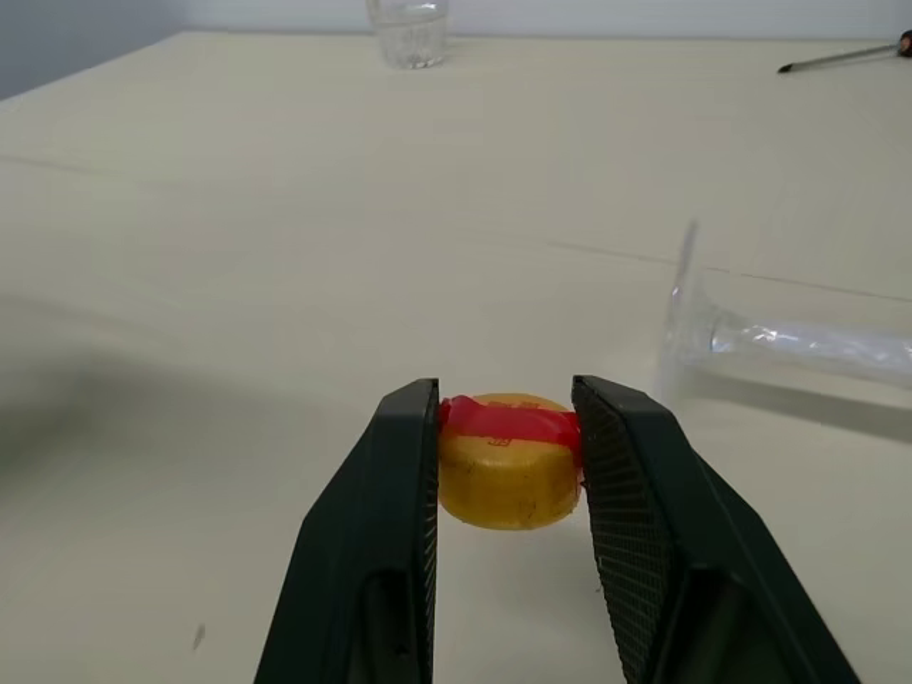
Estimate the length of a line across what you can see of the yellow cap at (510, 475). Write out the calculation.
Actual size ≈ 2.3 cm
Opposite edges: (510, 394), (510, 529)
Size in the image = 529 - 394 = 135 px
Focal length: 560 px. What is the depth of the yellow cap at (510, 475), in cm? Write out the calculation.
Depth = focal length · actual size / size in the image = 560 · 2.3 / 135 = 9.5 cm
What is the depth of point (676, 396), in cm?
22.0
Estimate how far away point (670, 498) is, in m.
0.064
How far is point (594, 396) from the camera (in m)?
0.088
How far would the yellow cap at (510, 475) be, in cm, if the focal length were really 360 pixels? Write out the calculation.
Depth = focal length · actual size / size in the image = 360 · 2.3 / 135 = 6.1 cm
